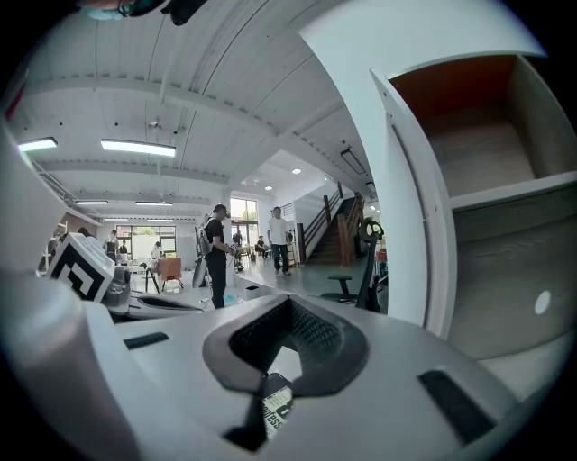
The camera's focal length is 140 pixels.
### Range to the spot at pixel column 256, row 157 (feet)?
Approximately 7.7 feet

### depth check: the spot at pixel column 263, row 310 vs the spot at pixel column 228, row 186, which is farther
The spot at pixel column 228, row 186

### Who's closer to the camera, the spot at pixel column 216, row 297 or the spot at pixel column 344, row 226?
The spot at pixel column 216, row 297

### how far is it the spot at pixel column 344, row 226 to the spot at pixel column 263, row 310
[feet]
Approximately 10.5 feet

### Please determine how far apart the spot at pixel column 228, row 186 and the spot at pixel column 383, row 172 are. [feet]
Approximately 11.8 feet

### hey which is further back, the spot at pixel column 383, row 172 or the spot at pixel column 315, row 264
The spot at pixel column 315, row 264

